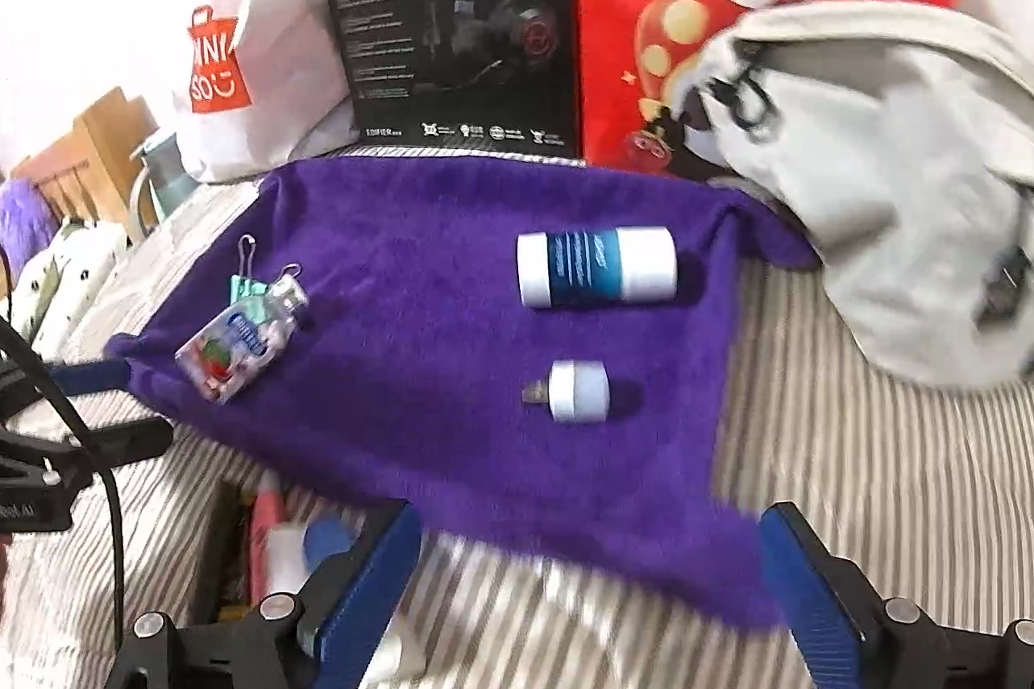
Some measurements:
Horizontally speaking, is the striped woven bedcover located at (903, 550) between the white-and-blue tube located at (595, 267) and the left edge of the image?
No.
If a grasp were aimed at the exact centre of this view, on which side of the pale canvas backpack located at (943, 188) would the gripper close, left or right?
Left.
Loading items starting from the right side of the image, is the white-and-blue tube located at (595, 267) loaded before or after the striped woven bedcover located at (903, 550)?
After.
